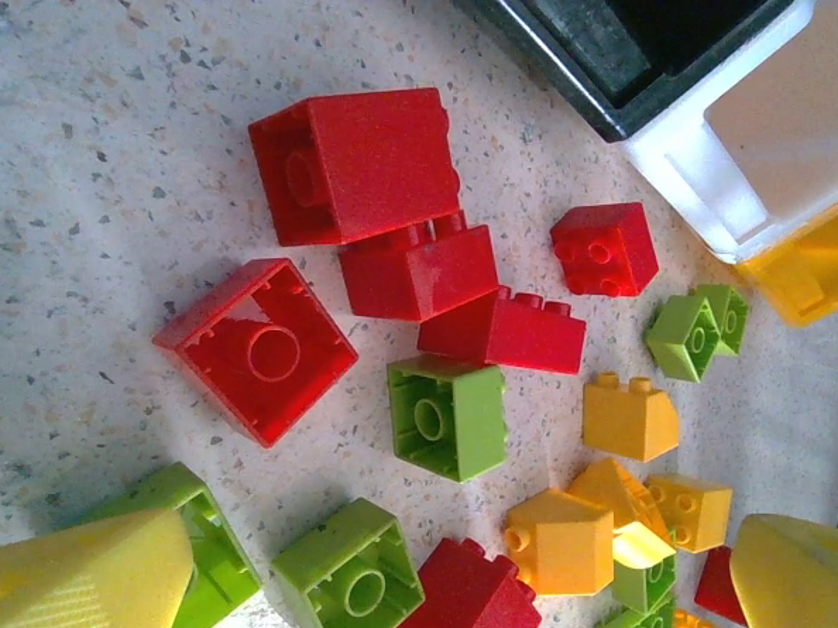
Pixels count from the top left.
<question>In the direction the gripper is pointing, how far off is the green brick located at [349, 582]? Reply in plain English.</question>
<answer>Along where the gripper points, the separation between its tips and the green brick located at [349, 582] is 0.03m.</answer>
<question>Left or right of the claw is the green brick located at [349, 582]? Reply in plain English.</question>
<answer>In this image, the green brick located at [349, 582] sits on the gripper's left.</answer>
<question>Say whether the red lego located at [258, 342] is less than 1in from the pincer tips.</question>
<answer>No</answer>
